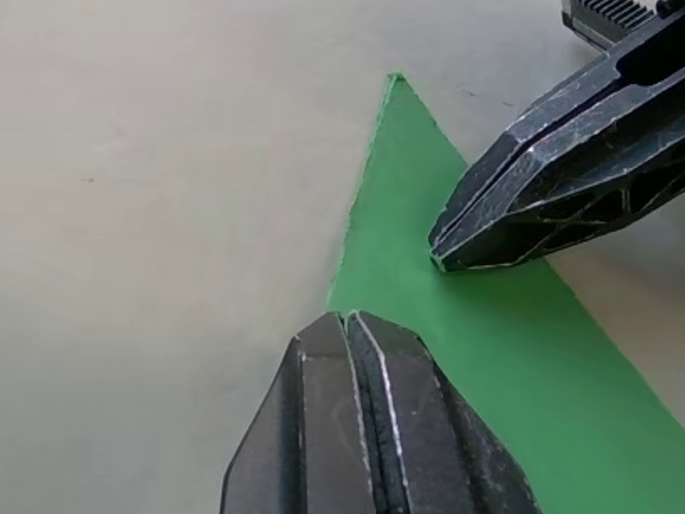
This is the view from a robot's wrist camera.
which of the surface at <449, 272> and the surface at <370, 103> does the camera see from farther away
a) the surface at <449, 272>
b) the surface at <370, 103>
b
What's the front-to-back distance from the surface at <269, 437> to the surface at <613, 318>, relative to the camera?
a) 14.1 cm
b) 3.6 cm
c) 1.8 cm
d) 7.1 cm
d
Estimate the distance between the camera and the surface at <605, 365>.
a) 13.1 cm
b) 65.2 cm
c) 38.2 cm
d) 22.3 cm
a
